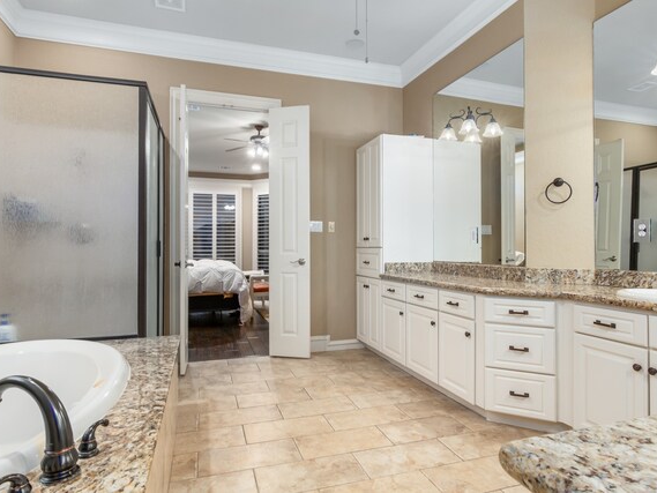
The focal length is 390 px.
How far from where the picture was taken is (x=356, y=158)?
409 cm

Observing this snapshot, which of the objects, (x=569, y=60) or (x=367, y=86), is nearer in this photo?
(x=569, y=60)

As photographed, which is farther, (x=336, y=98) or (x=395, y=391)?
(x=336, y=98)

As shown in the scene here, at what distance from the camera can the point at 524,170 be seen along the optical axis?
2.73 meters

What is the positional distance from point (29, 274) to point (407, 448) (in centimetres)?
211

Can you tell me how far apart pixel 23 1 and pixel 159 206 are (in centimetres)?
186

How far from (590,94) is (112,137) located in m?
2.81

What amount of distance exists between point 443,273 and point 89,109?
2847mm

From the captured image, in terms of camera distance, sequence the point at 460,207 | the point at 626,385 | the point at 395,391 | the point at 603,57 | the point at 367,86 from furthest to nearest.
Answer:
the point at 367,86
the point at 460,207
the point at 395,391
the point at 603,57
the point at 626,385

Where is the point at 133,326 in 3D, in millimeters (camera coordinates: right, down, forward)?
(-1058, 432, 2161)

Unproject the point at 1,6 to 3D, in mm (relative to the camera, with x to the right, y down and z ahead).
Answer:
(-2396, -1764, 2937)

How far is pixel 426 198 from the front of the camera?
145 inches

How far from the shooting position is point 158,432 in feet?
3.63

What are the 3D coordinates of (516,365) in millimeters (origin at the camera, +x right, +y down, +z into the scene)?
(1075, 678, 2234)

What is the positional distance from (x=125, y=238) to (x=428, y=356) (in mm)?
2104

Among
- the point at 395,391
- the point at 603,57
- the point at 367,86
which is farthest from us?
the point at 367,86

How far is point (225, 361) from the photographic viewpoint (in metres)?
3.63

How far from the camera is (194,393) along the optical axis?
2.86 m

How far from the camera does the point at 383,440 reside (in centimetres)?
214

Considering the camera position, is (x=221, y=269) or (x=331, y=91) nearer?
(x=331, y=91)

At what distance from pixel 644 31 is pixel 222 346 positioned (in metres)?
4.15

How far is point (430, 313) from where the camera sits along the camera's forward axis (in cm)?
281

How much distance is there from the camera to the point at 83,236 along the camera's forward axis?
2.06 meters
